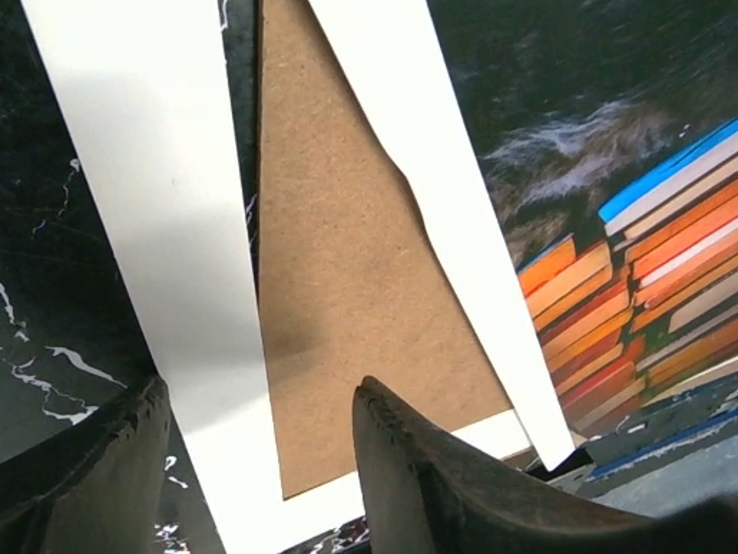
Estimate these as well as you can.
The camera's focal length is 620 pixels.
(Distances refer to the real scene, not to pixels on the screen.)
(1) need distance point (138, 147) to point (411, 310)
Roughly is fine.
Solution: 9 centimetres
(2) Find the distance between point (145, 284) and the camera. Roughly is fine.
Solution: 12 centimetres
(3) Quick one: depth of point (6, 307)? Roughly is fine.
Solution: 10 centimetres
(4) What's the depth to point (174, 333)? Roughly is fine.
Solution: 13 centimetres
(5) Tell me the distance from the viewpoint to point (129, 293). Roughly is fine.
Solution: 12 centimetres
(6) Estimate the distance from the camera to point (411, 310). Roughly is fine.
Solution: 17 centimetres
